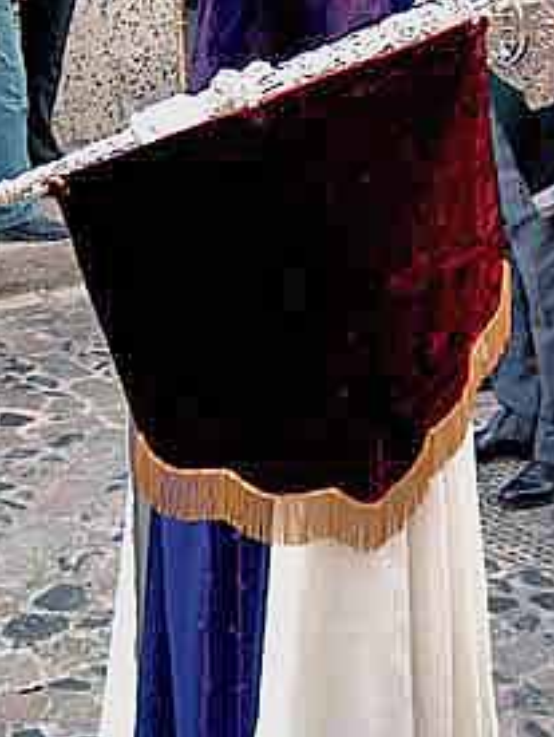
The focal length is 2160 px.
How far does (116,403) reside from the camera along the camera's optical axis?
265 inches

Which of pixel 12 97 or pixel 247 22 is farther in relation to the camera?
pixel 12 97

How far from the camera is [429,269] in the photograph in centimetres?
320

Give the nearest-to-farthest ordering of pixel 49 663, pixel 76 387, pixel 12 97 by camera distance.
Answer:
pixel 49 663 → pixel 76 387 → pixel 12 97

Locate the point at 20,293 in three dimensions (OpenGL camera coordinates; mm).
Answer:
(-963, 282, -8111)

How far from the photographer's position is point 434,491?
331 centimetres

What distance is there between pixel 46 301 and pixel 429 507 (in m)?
4.83

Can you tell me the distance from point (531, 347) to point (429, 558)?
2.77 metres

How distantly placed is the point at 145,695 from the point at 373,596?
1.95 feet

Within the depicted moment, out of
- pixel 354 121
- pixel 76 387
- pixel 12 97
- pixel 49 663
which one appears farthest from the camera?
pixel 12 97

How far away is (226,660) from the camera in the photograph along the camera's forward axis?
11.3ft

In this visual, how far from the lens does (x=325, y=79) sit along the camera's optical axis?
9.82 ft

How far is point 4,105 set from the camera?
8194mm

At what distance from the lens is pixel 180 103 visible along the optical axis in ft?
9.94

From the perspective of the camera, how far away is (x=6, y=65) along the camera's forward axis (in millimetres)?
8138

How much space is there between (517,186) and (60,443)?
5.23 feet

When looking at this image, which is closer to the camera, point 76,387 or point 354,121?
point 354,121

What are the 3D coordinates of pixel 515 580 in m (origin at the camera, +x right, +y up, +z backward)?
(0.59, -0.52, -5.37)

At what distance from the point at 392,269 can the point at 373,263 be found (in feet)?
0.13

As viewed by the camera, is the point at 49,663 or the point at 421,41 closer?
the point at 421,41

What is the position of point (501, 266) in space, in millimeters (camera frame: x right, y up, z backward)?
(359, 162, -3432)

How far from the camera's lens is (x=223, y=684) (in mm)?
3466

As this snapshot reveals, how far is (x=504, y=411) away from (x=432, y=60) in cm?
313
